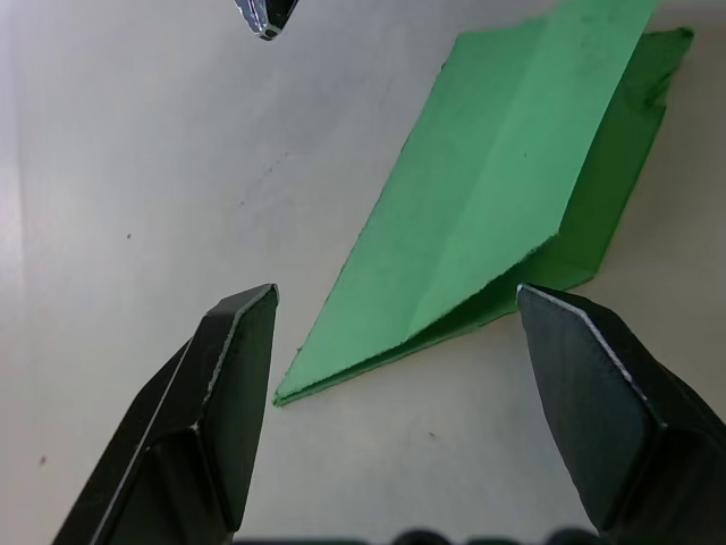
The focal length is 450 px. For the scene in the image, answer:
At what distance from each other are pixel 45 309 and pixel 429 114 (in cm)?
18.0

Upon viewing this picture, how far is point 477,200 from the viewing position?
0.413 feet

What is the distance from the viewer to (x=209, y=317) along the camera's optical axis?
0.246 ft

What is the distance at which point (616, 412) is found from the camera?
0.064 metres

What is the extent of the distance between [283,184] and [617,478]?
13.7cm

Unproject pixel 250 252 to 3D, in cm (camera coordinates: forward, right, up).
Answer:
(15.9, -4.0, 0.7)

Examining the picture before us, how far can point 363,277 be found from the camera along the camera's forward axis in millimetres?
137

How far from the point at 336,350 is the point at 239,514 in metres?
0.064

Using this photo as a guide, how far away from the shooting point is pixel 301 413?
128mm

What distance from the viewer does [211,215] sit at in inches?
6.87

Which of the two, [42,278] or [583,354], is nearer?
[583,354]

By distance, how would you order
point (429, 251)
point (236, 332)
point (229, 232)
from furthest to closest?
point (229, 232)
point (429, 251)
point (236, 332)

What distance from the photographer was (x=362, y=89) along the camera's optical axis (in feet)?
0.550

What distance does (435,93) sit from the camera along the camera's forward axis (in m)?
0.152

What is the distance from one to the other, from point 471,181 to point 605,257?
4.3 cm

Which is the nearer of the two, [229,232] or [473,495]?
[473,495]

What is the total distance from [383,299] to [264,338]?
1.96 inches

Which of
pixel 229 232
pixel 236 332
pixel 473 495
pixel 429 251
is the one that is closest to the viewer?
pixel 236 332

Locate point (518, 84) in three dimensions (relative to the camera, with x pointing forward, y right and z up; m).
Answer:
(0.133, 0.046, 0.056)

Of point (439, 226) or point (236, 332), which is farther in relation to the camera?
point (439, 226)

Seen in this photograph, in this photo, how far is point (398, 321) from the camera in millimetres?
122

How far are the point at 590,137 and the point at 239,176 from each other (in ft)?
0.411

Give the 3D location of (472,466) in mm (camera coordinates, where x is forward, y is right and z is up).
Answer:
(99, 24, -43)
